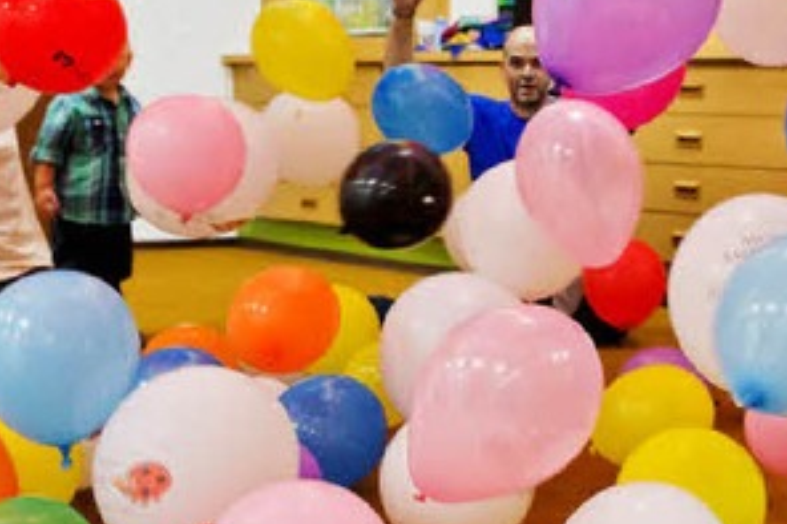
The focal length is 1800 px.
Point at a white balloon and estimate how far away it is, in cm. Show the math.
Position in the image: (187, 456)
Edges: (99, 512), (269, 400)
Apparent size = sqrt((269 - 99)^2 + (512 - 400)^2) = 204 px
Real size: about 25.0 cm
Depth = focal length * real size / apparent size = 1800 * 25.0 / 204 = 220.6 cm
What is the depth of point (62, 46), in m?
2.518
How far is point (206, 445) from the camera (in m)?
2.200
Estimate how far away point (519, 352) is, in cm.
207.0
